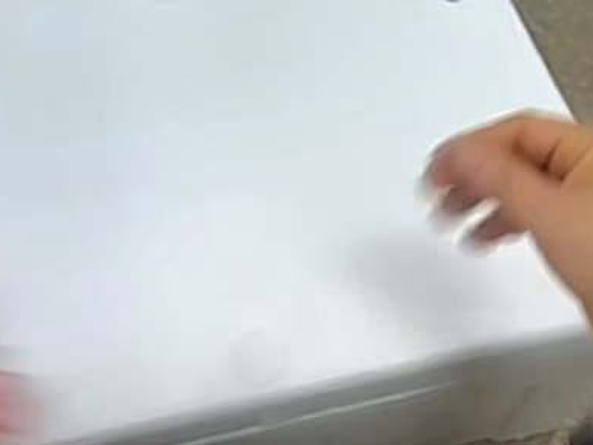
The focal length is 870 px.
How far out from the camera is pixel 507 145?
38.7 centimetres

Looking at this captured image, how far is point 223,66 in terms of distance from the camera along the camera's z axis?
0.787 metres

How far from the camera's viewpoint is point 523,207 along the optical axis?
372 mm

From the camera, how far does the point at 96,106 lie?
2.512 feet

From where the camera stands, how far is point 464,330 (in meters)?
0.586

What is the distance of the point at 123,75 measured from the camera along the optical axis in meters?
0.782

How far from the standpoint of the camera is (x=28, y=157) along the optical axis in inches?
28.38

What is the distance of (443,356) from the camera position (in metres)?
0.584

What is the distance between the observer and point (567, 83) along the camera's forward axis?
103.0 cm
